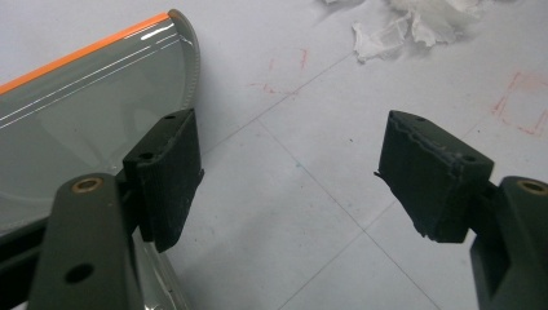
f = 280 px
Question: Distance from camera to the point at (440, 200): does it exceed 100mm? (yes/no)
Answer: No.

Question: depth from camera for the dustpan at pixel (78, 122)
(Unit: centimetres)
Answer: Approx. 18cm.

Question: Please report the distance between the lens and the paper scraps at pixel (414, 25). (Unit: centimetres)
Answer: Approx. 21cm.

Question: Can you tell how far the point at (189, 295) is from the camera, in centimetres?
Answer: Approx. 13cm.

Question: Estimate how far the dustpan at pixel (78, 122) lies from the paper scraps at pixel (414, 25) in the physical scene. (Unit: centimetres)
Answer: Approx. 25cm.

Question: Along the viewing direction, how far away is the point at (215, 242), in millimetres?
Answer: Approx. 143mm.

